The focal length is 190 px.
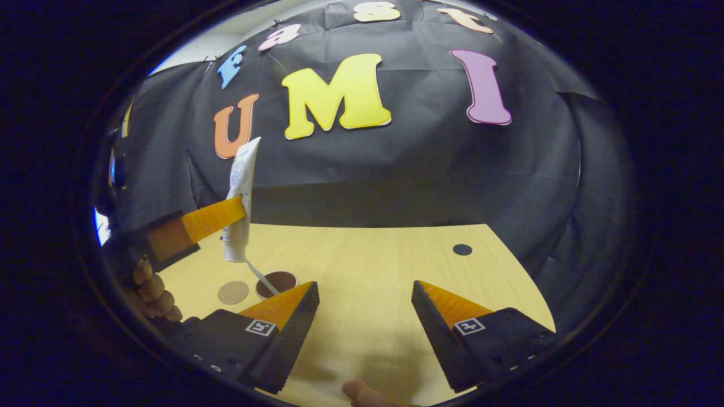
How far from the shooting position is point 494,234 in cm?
45.4

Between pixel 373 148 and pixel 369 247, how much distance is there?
1.012ft

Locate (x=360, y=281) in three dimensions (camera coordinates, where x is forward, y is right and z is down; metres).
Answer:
(0.362, -0.007, 0.180)

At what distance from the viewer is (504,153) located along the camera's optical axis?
0.379 metres

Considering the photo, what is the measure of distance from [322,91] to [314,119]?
11.0 centimetres

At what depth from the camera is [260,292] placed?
23.6 cm

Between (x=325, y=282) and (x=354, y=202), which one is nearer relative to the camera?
(x=325, y=282)

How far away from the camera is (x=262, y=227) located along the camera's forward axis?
2.159ft

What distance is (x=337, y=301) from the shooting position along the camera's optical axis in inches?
12.22

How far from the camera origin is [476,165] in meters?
0.423

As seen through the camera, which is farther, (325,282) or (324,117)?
(324,117)

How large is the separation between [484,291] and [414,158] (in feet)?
1.328

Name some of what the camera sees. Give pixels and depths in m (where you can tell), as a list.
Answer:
- brown-lined cup (276, 280): 0.275 m
- round brown coaster (232, 293): 0.303 m
- wooden desktop (396, 265): 0.404 m
- toothpaste tube (242, 169)

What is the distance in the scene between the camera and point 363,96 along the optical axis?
1.372 feet

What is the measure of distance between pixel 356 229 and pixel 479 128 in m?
0.517

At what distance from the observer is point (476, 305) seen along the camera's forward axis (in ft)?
0.280

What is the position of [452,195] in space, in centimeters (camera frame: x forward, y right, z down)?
(49.1, 26.2, -4.1)

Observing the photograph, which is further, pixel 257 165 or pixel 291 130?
pixel 257 165
